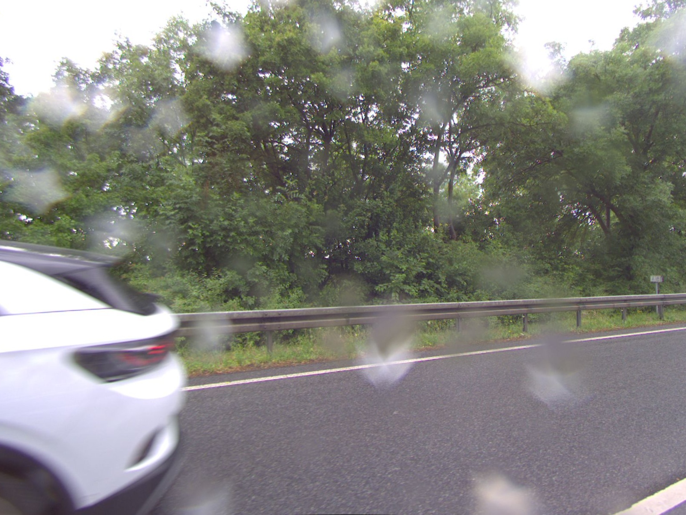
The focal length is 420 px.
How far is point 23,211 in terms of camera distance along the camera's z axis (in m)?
8.83

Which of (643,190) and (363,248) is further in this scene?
(643,190)

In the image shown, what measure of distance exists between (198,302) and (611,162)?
14915 mm

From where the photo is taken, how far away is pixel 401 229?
41.1 feet

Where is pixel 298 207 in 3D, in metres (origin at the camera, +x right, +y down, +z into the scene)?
(-0.98, -1.05, 9.32)

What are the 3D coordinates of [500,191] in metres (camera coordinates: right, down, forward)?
(6.68, -2.69, 17.76)

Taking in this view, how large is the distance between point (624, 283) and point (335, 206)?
455 inches

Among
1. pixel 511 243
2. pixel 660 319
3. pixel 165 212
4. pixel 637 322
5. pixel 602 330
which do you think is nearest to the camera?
pixel 165 212

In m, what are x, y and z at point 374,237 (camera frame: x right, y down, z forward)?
(0.87, -0.54, 11.92)

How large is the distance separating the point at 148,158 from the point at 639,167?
1876 cm

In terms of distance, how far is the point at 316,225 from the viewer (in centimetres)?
1081

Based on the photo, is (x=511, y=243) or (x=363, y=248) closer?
(x=363, y=248)

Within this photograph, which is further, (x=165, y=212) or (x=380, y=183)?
(x=380, y=183)

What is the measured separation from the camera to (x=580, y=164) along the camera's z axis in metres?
13.6

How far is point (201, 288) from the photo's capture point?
2067 millimetres

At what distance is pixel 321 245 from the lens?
10170mm

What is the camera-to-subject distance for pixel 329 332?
9.04 meters

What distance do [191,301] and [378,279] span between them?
9.48m

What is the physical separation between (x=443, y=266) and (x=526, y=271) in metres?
4.42

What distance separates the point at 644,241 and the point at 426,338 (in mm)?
14956

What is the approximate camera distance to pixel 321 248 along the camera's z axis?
10.5 m

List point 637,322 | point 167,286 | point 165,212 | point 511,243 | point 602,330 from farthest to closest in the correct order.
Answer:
1. point 511,243
2. point 637,322
3. point 602,330
4. point 165,212
5. point 167,286

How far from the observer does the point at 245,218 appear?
9031mm
